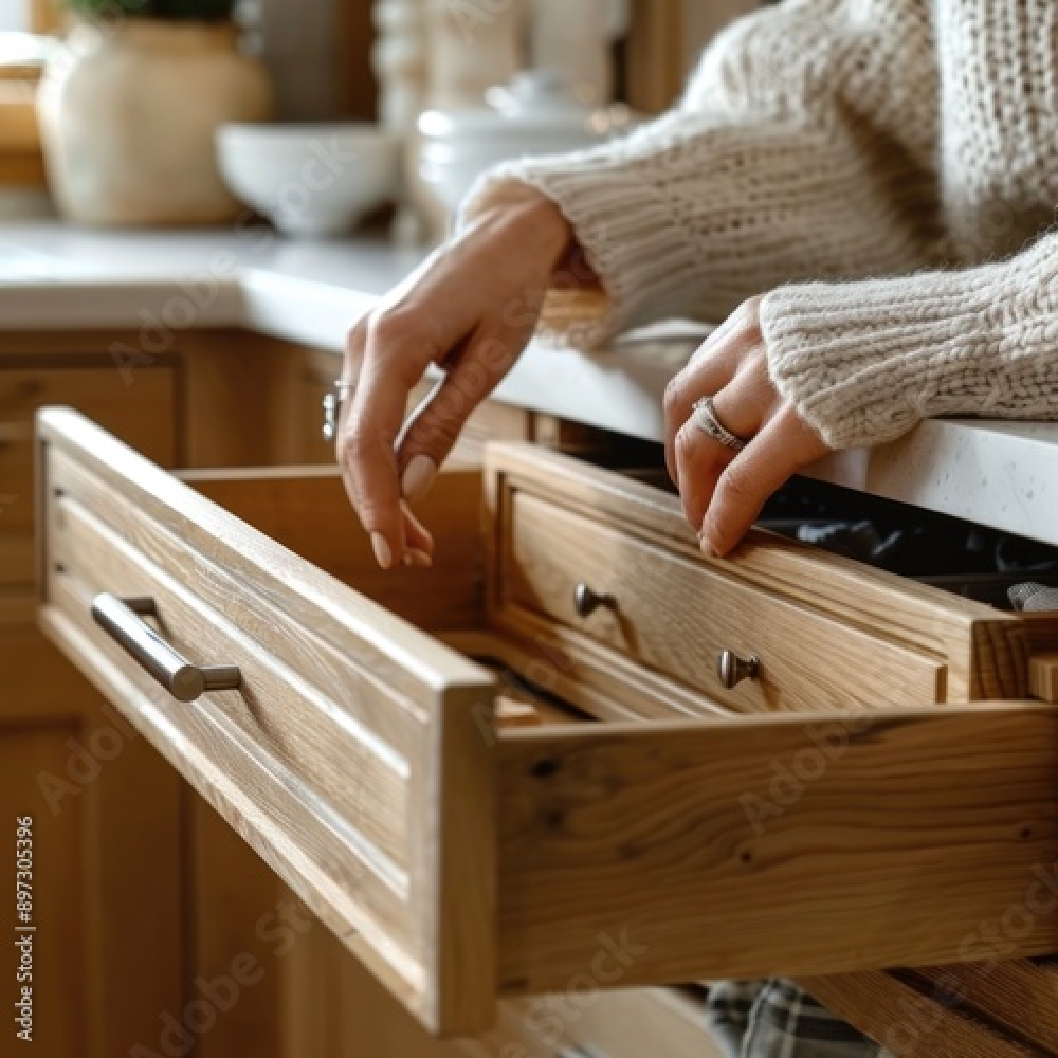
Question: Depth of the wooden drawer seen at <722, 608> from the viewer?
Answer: 61 in

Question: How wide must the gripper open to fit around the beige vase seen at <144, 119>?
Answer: 9 in

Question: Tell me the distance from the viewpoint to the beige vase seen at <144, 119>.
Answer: 115 in

